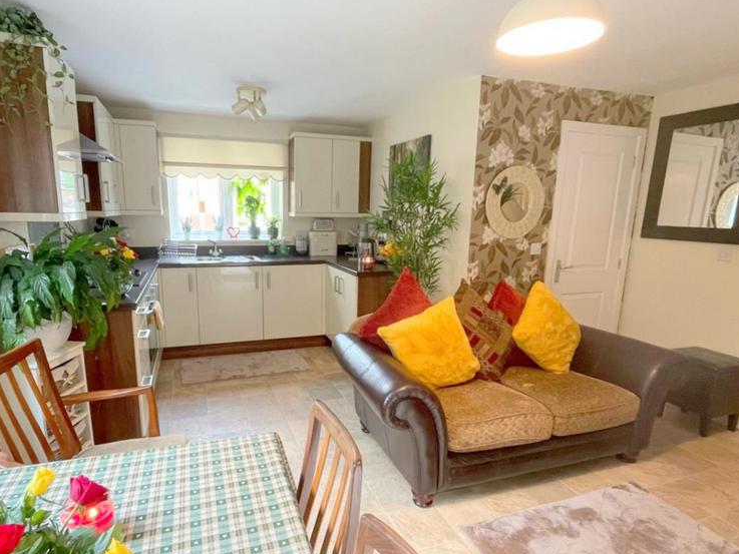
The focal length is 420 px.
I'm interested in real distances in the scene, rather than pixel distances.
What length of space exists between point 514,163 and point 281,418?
2.49m

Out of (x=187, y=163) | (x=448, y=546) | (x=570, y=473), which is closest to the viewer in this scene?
(x=448, y=546)

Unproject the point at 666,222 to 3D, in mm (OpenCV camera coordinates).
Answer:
(2276, -403, 3485)

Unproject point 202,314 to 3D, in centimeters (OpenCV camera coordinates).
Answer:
(-162, 36, 385)

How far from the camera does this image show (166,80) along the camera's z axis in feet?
10.0

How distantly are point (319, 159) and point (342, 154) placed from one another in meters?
0.27

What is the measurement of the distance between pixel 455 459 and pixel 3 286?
2.10 meters

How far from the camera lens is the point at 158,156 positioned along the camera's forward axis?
12.9 feet

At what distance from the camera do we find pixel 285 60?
269 cm

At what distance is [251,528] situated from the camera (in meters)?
0.85

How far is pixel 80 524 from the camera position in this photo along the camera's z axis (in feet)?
1.92

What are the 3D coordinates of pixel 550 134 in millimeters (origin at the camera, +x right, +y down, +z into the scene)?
(1327, -1048, 3312)

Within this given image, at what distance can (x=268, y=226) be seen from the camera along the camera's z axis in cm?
465

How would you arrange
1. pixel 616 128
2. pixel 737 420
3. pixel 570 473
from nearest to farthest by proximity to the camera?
pixel 570 473, pixel 737 420, pixel 616 128

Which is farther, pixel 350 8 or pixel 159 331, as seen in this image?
pixel 159 331

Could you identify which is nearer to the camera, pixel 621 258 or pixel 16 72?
pixel 16 72

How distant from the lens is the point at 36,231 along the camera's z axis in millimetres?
2630

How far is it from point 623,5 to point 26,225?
327 cm

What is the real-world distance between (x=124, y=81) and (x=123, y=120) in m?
0.70

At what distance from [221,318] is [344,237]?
170cm

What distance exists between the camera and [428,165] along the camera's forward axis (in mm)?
3244

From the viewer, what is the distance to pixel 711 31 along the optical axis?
7.70 feet

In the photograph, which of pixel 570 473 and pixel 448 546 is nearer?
pixel 448 546
